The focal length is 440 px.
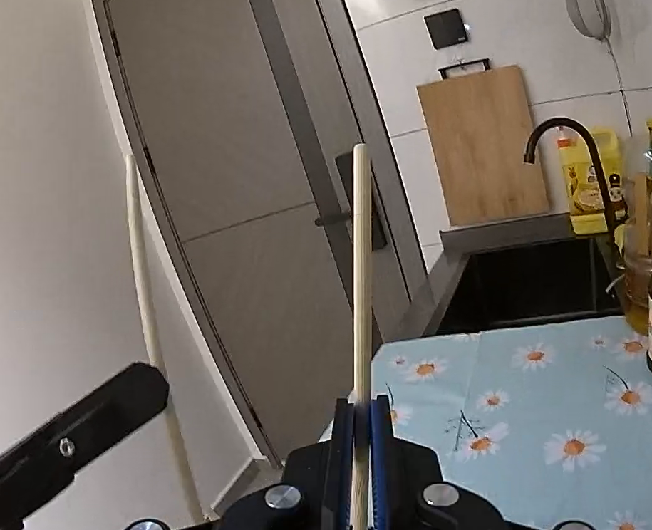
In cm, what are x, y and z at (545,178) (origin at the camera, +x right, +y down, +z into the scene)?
(51.0, -21.4, 92.5)

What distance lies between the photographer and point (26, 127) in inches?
44.62

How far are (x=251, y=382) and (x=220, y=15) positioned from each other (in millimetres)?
1325

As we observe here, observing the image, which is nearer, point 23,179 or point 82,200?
point 23,179

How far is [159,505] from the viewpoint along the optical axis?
4.436 ft

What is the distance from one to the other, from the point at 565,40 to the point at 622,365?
30.05 inches

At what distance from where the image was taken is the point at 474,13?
0.86 metres

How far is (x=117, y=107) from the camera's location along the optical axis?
1419 mm

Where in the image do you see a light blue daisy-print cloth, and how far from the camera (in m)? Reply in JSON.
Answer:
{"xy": [541, 422], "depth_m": 0.396}

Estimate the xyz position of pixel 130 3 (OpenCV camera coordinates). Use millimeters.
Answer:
(-711, -948, 1254)

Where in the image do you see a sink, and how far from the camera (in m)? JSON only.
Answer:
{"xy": [534, 273], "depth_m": 0.937}

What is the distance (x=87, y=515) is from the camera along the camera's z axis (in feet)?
3.59

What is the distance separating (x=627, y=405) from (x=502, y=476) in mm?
160

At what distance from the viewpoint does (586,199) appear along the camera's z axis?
84.3 cm

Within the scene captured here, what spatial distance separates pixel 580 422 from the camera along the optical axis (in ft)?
1.22

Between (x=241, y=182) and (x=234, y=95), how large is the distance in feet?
0.91

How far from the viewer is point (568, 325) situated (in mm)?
552

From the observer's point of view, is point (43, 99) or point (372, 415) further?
point (43, 99)

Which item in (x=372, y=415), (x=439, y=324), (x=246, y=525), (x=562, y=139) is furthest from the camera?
(x=562, y=139)
